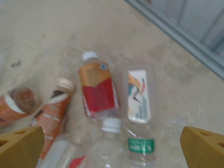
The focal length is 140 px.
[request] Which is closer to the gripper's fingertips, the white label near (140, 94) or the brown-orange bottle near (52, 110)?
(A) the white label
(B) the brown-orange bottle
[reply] (A)
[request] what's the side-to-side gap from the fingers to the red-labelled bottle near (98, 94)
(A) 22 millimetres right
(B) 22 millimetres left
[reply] (B)
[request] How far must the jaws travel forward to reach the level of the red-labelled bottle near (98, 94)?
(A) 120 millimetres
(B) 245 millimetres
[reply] (A)
